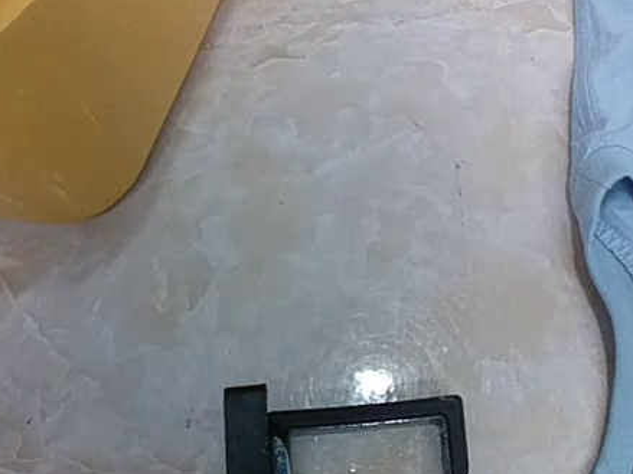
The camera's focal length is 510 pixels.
(1) Say the depth of point column 336, row 147. In cm, please. Round it. Digits only.
Solution: 23
(2) Say the depth of point column 385, row 38. In cm, please. Round it. Digits only.
Solution: 25
(3) Say the depth of point column 304, row 298. In cm, please. Round it. Digits only.
Solution: 20
(4) Say the depth of point column 609, row 186. In cm, please. Round it. Digits only.
Solution: 18
(5) Say the depth of point column 276, row 353. In cm, please. Round it. Digits only.
Solution: 19
(6) Say the depth of point column 407, row 291. In cm, please. Round it. Digits only.
Solution: 19
